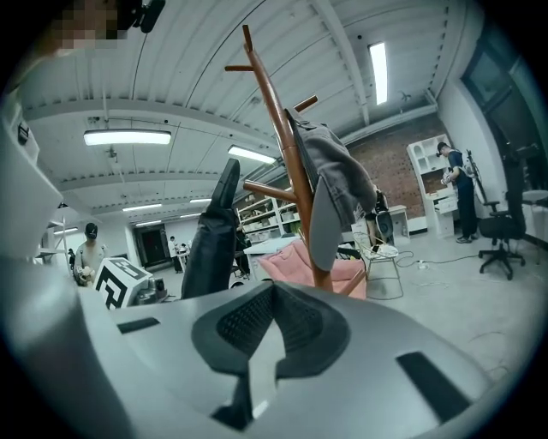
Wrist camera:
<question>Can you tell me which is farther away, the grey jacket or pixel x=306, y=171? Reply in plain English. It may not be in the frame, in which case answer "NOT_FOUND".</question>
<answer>That's pixel x=306, y=171.</answer>
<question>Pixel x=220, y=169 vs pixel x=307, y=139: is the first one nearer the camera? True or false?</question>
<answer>false</answer>
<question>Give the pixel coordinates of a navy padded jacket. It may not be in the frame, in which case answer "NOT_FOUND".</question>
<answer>NOT_FOUND</answer>
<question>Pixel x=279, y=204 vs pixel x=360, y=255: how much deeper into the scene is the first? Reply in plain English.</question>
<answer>I'd say 250.4 cm.</answer>
